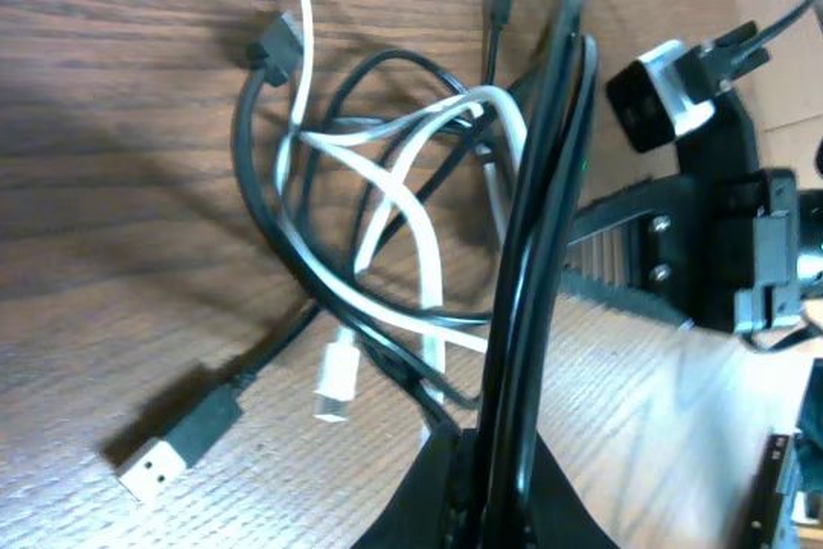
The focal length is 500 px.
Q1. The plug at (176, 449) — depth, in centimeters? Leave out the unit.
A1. 14.3

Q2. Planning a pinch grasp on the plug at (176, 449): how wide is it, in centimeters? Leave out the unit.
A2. 1.4

